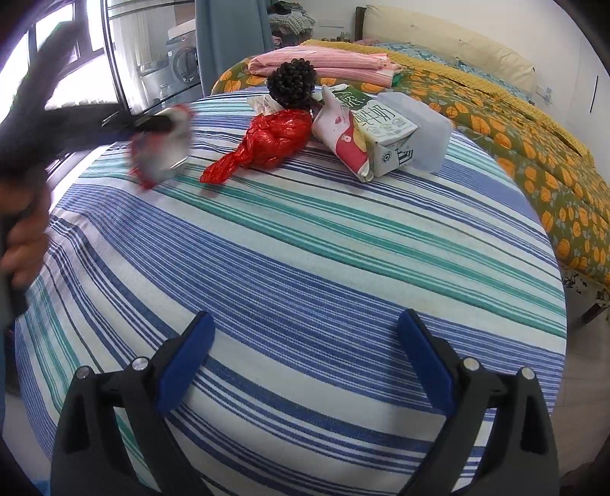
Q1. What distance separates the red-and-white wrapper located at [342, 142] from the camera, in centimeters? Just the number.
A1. 17.4

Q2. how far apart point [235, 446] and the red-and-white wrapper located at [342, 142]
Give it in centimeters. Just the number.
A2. 21.1

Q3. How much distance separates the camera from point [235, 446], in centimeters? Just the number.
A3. 7.5

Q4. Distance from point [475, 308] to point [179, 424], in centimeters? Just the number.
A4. 17.8

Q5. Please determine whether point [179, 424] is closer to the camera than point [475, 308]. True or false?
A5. true

